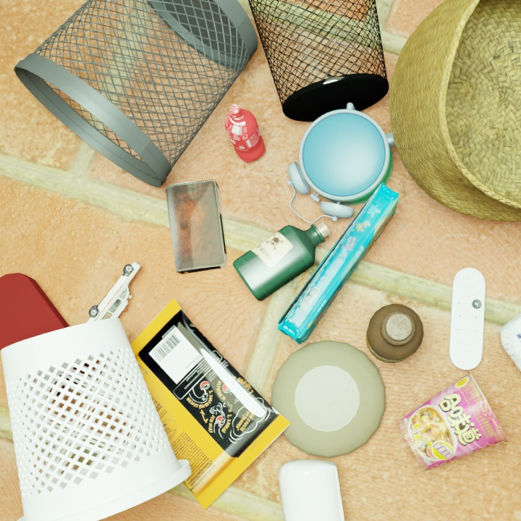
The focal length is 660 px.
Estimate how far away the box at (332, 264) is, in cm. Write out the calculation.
Endpoints: (392, 189), (288, 336)
Real span: about 23.3 cm
Apparent span = sqrt((392 - 288)^2 + (336 - 189)^2) = 180 px
Distance from the camera = focal length * real span / apparent span = 660 * 23.3 / 180 = 85.4 cm
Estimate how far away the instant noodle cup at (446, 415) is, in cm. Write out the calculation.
Endpoints: (410, 449), (489, 404)
Real span: about 11.2 cm
Apparent span = sqrt((489 - 410)^2 + (449 - 404)^2) = 91 px
Distance from the camera = focal length * real span / apparent span = 660 * 11.2 / 91 = 81.2 cm
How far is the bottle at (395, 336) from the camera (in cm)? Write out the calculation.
Endpoints: (394, 303), (394, 362)
Real span: about 7.2 cm
Apparent span = 362 - 303 = 59 px
Distance from the camera = focal length * real span / apparent span = 660 * 7.2 / 59 = 80.5 cm
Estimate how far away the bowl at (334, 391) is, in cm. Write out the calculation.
Endpoints: (328, 340), (328, 457)
Real span: about 15.0 cm
Apparent span = 457 - 340 = 117 px
Distance from the camera = focal length * real span / apparent span = 660 * 15.0 / 117 = 84.6 cm
